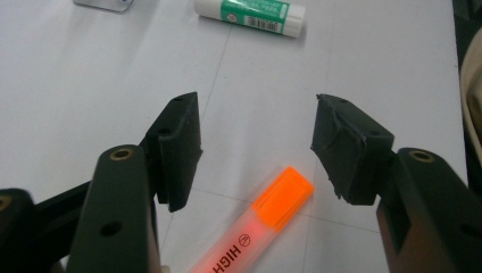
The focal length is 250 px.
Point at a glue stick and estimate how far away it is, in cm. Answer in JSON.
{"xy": [269, 15], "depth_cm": 20.3}
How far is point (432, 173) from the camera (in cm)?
6.9
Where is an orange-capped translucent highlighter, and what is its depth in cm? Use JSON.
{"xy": [230, 257], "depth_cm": 15.0}
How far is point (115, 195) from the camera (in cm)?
6.2
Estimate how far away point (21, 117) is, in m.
0.197
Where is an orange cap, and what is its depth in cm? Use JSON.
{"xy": [287, 195], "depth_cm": 16.1}
